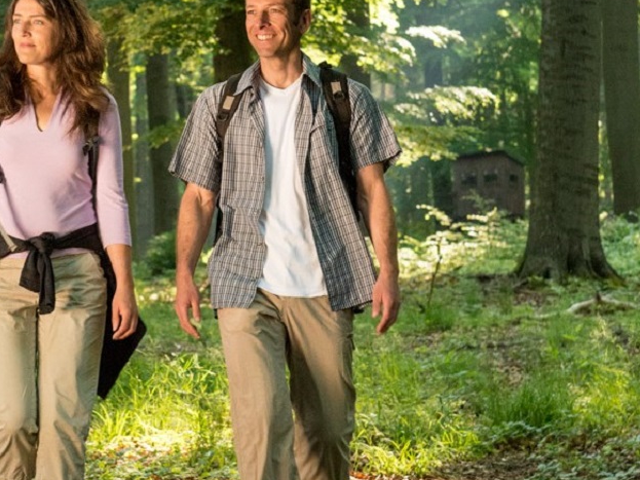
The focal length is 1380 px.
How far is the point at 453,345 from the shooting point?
1247 centimetres

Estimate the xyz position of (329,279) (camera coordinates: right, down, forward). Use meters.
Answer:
(0.03, 0.14, 5.12)

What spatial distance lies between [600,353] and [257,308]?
621 cm

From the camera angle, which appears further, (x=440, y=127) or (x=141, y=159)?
(x=141, y=159)

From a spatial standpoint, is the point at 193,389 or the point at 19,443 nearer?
the point at 19,443

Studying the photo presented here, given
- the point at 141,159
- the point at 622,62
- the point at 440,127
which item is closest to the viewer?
the point at 440,127

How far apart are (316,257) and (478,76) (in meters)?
38.1

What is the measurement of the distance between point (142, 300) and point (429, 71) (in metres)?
35.6

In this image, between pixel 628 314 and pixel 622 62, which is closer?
pixel 628 314

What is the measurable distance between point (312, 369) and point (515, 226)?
18.2 metres

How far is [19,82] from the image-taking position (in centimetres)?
529

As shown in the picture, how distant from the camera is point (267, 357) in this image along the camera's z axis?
5.10 meters

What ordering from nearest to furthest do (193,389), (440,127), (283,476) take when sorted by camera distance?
(283,476) → (193,389) → (440,127)

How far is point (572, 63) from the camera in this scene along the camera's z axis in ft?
53.2

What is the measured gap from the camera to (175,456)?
7854 mm

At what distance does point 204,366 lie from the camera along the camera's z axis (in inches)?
421

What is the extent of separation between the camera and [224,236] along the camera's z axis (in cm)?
523

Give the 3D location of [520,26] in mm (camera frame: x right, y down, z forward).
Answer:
(5583, -5982, 39045)

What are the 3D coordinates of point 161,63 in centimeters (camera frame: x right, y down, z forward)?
(-271, -303, 2342)

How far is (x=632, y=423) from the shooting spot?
8.50 m

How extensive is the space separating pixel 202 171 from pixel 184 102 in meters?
30.2

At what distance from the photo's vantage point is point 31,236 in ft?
17.0

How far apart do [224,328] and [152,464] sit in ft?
9.13
